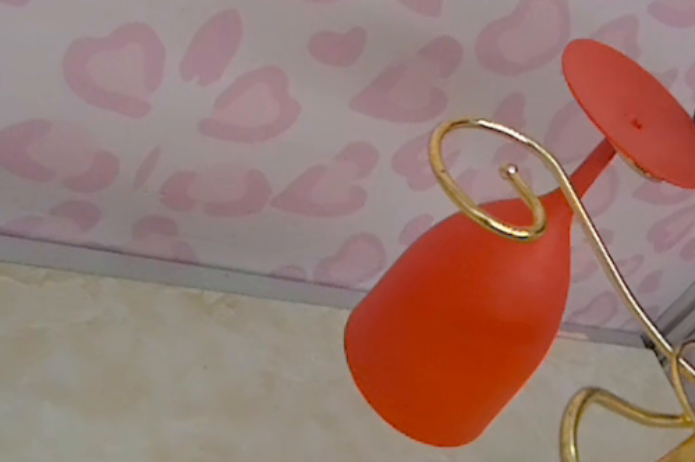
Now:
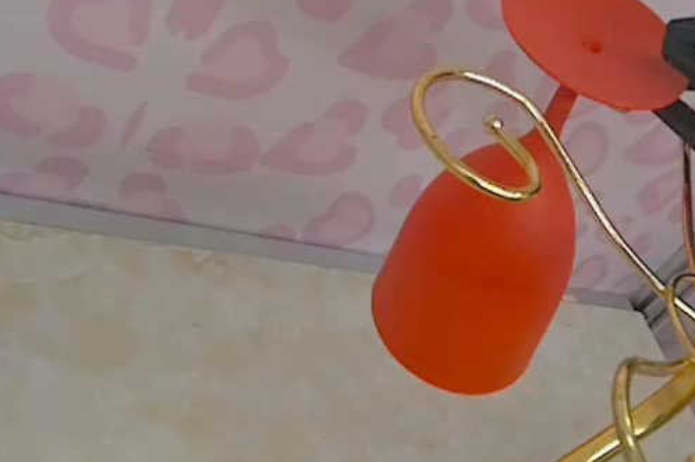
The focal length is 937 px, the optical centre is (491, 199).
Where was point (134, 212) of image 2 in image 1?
[146, 254]
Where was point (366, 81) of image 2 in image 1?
[377, 124]
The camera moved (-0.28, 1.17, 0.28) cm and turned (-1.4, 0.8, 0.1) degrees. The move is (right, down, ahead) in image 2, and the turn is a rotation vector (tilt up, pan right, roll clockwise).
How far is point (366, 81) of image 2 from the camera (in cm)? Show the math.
Same point in image 1: (377, 124)
Lens distortion: small, but non-square pixels can throw off triangulation
Estimated depth ≈ 65.2 cm
